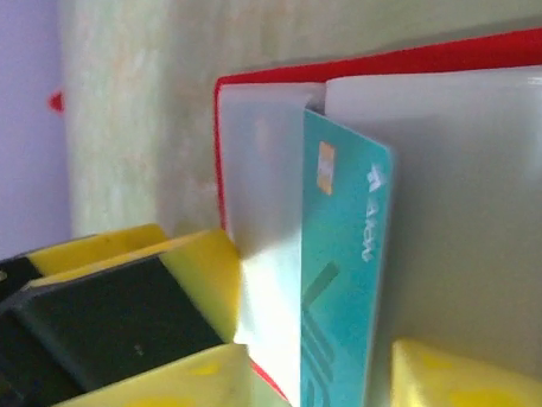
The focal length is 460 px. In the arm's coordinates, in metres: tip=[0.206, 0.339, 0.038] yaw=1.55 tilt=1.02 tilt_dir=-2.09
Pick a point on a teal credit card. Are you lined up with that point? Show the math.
Teal credit card: pixel (345, 291)
Going straight down, the gripper lands at: (365, 351)
Gap right in the picture ≈ -0.005 m
Gap up in the picture ≈ 0.013 m
Picture right, in the arm's axes = (cos(yaw), sin(yaw)) = (cos(1.55), sin(1.55)) = (0.021, 1.000)
Picture up, in the arm's axes = (-sin(yaw), cos(yaw)) = (-1.000, 0.021)
Move = gap right × picture right + gap up × picture up = -0.005 × (0.021, 1.000) + 0.013 × (-1.000, 0.021) = (-0.013, -0.005) m
New position = tip + move = (0.206, 0.339) + (-0.013, -0.005) = (0.193, 0.334) m
Length of the move = √((-0.013)² + (-0.005)²) = 0.014 m
Lined up (within 0.02 m)? 0.014 < 0.02, so yes
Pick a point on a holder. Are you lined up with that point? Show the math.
Holder: pixel (464, 53)
Going straight down, the gripper lands at: (365, 351)
Gap right in the picture ≈ 0.018 m
Gap up in the picture ≈ 0.061 m
Picture right, in the arm's axes = (cos(yaw), sin(yaw)) = (cos(1.55), sin(1.55)) = (0.021, 1.000)
Picture up, in the arm's axes = (-sin(yaw), cos(yaw)) = (-1.000, 0.021)
Move = gap right × picture right + gap up × picture up = 0.018 × (0.021, 1.000) + 0.061 × (-1.000, 0.021) = (-0.061, 0.019) m
New position = tip + move = (0.206, 0.339) + (-0.061, 0.019) = (0.145, 0.358) m
Length of the move = √((-0.061)² + 0.019²) = 0.064 m
Lined up (within 0.02 m)? 0.064 ≥ 0.02, so no
